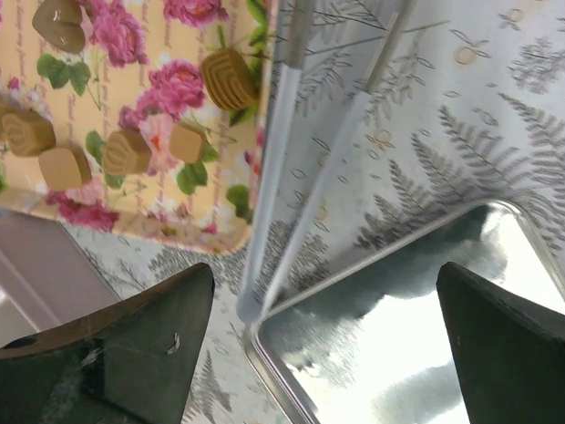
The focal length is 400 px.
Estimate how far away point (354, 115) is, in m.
0.212
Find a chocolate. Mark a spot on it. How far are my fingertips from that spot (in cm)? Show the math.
Where the fingertips would meet: at (325, 272), depth ≈ 14.9 cm
Chocolate: at (233, 93), depth ≈ 19.5 cm
Forward = object depth - fingertip depth = 19.5 - 14.9 = 4.6 cm
Right of the fingertips ≈ -4.6 cm
Down from the fingertips ≈ -8.3 cm
Total distance = √(forward² + right² + down²) = √(4.6² + (-4.6)² + (-8.3)²) = 10.5 cm
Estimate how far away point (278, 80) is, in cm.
21.5
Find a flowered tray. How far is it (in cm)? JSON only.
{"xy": [126, 86], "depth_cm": 22.8}
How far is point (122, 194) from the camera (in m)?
0.249
